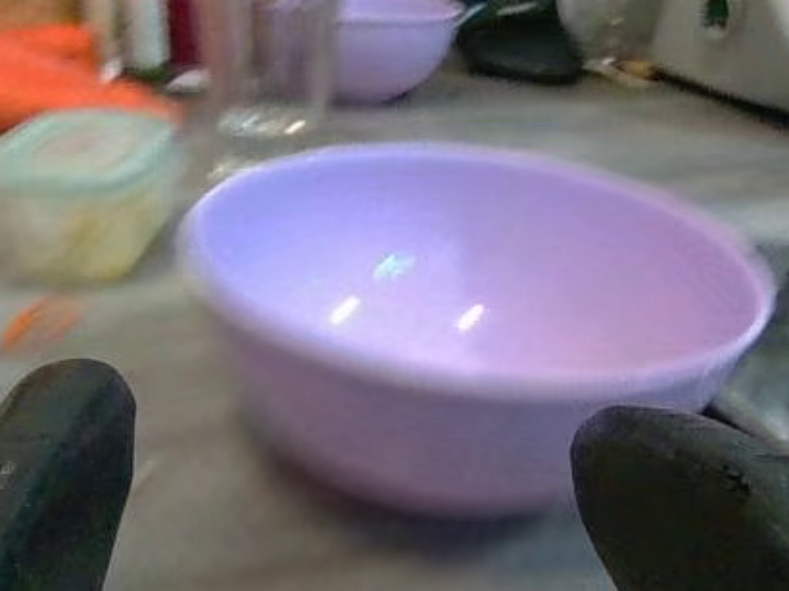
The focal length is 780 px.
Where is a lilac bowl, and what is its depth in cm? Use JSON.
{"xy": [430, 309], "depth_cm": 24.6}
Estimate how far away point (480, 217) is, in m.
0.251
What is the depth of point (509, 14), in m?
0.633
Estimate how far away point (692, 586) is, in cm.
7.9
